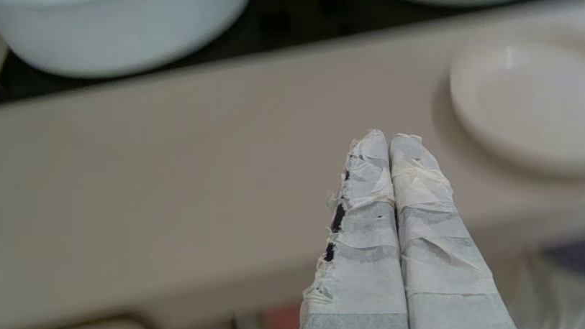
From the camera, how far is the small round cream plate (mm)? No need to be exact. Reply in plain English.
Maybe 454 mm.

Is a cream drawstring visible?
no

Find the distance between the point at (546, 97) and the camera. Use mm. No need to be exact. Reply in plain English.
Estimated at 460 mm.

